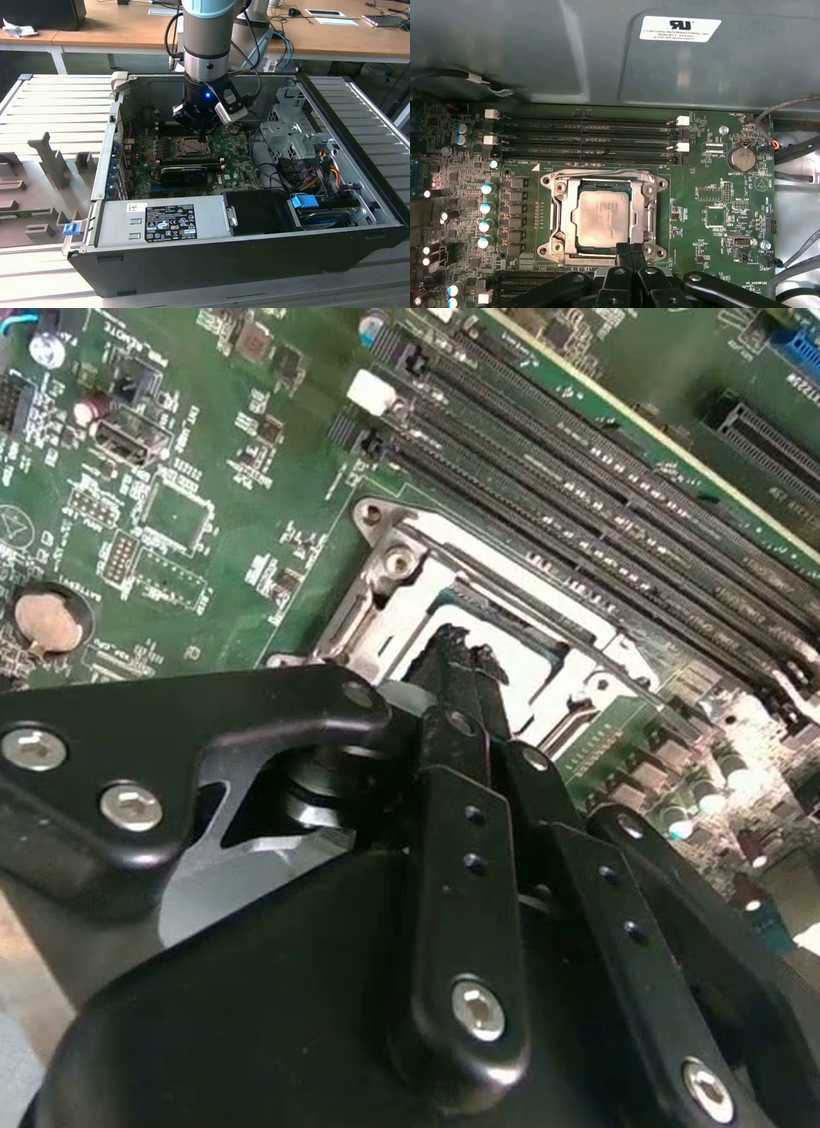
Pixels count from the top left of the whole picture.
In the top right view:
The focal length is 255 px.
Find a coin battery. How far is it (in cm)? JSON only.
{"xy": [742, 157], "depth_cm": 20.7}
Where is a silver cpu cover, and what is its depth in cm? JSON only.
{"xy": [566, 214], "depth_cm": 19.8}
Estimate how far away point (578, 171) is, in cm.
20.5
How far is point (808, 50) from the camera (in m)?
0.117
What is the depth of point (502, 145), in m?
0.199
